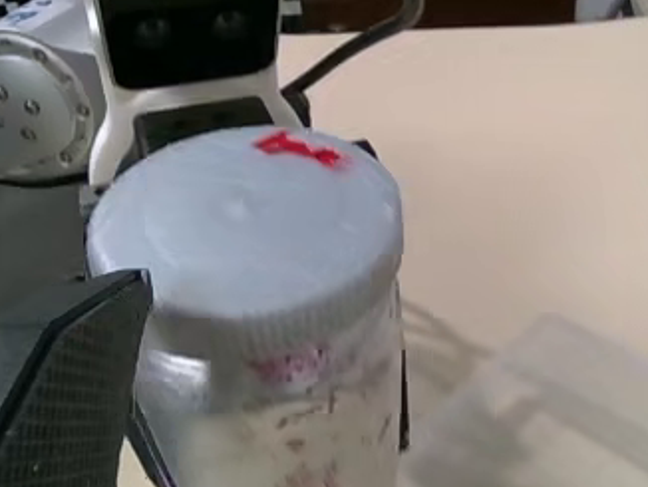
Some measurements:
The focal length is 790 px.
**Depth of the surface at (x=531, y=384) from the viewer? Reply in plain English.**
From the lens, the surface at (x=531, y=384) is about 33.9 centimeters away.

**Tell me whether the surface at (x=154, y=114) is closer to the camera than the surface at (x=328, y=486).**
No.

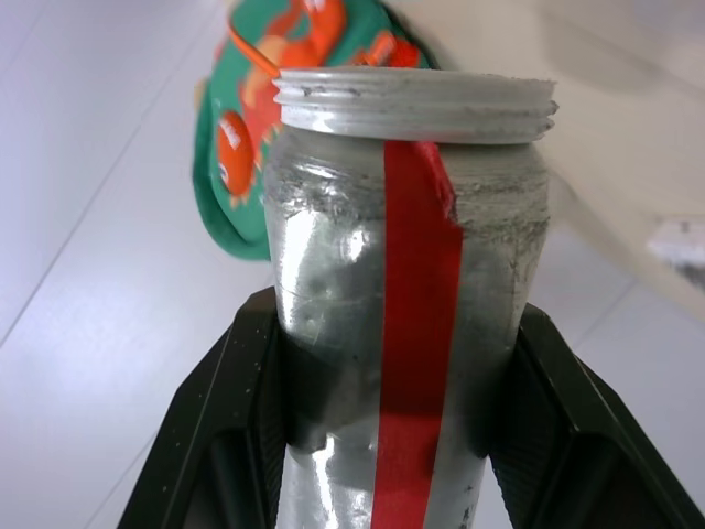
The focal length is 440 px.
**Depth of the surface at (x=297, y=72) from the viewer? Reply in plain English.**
From the lens, the surface at (x=297, y=72) is about 6.5 centimeters away.

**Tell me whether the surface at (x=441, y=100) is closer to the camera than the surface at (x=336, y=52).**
Yes.

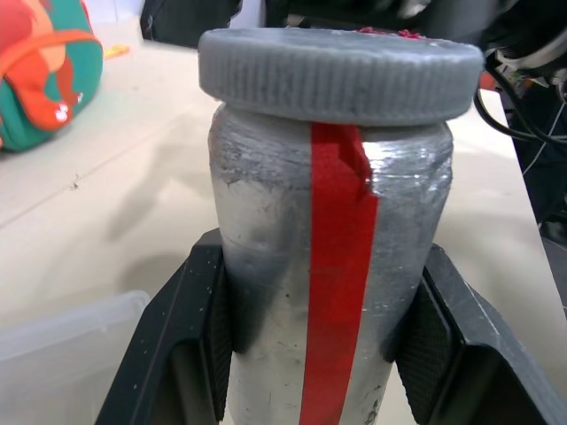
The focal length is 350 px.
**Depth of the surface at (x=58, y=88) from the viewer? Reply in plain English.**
From the lens, the surface at (x=58, y=88) is about 31.9 centimeters away.

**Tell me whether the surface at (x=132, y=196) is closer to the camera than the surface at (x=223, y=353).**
No.

